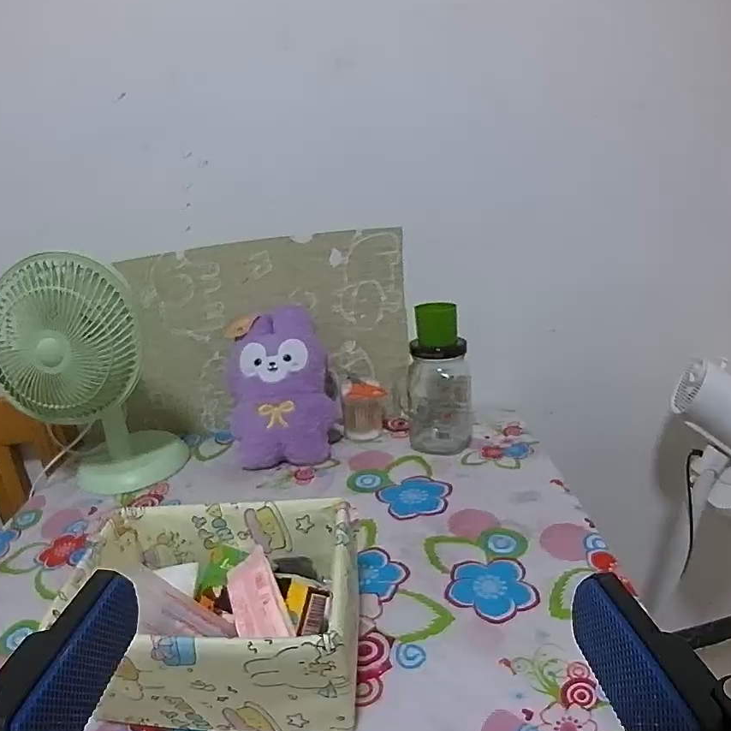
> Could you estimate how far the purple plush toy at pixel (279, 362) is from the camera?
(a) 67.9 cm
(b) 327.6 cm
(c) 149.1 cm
(a) 67.9 cm
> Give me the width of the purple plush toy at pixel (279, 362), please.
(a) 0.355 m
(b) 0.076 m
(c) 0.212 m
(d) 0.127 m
(d) 0.127 m
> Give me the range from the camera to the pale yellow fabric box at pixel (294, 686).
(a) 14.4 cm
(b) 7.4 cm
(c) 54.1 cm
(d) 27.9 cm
(d) 27.9 cm
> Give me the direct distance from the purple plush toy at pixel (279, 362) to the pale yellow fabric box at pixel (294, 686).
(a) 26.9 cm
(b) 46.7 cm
(b) 46.7 cm
